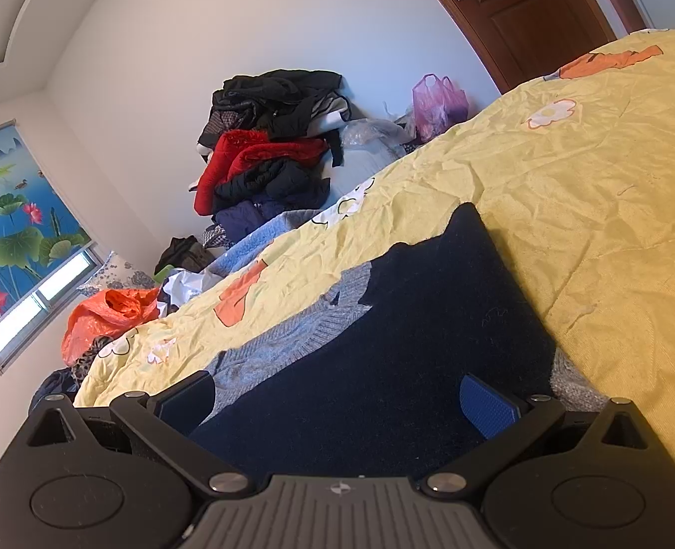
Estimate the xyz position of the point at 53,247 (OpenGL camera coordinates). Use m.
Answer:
(-1.957, 0.202, -2.004)

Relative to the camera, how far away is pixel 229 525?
0.144 ft

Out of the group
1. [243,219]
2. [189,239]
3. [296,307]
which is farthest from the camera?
[189,239]

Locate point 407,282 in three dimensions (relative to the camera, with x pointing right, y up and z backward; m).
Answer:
(0.045, -0.005, -0.240)

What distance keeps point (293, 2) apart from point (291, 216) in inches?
70.30

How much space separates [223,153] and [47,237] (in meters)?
1.58

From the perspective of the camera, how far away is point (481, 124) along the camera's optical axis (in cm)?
42.0

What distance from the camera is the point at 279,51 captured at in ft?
6.39

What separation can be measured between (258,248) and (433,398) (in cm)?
66.8

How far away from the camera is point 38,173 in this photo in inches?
80.40

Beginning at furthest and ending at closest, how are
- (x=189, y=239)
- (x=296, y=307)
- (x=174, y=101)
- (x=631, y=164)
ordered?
(x=189, y=239)
(x=174, y=101)
(x=296, y=307)
(x=631, y=164)

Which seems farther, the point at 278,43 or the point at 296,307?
the point at 278,43

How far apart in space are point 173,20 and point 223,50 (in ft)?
1.58

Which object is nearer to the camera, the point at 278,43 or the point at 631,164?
the point at 631,164

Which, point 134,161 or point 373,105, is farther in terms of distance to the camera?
point 134,161

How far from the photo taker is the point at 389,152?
168.2cm

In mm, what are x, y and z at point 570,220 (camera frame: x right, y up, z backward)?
(134, 32, -183)

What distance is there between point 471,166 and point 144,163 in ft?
9.11

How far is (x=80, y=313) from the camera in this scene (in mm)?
933

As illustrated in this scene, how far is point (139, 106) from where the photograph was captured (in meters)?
2.24

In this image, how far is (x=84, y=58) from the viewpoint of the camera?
6.786ft

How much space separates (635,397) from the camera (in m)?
0.09

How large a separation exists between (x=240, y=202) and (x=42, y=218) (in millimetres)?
1685
